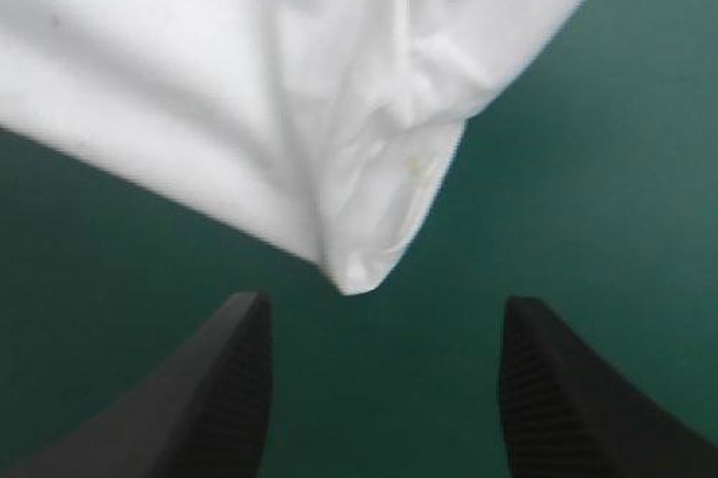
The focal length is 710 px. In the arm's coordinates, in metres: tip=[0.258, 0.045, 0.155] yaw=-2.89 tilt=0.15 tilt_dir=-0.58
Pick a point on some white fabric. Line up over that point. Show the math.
White fabric: at (266, 33)
Where the gripper would land: (410, 205)
Gap right in the image ≈ -0.041 m
Gap up in the image ≈ 0.046 m
Image right, in the arm's axes = (cos(yaw), sin(yaw)) = (cos(-2.89), sin(-2.89)) = (-0.969, -0.249)
Image up, in the arm's axes = (-sin(yaw), cos(yaw)) = (0.249, -0.969)
Move = gap right · image right + gap up · image up = -0.041 · (-0.969, -0.249) + 0.046 · (0.249, -0.969) = (0.051, -0.034) m
Goal = tip + move = (0.258, 0.045) + (0.051, -0.034) = (0.309, 0.011) m
Length of the move = √(0.051² + (-0.034)²) = 0.061 m
Lined up already (within 0.02 m)? 0.061 ≥ 0.02, so no
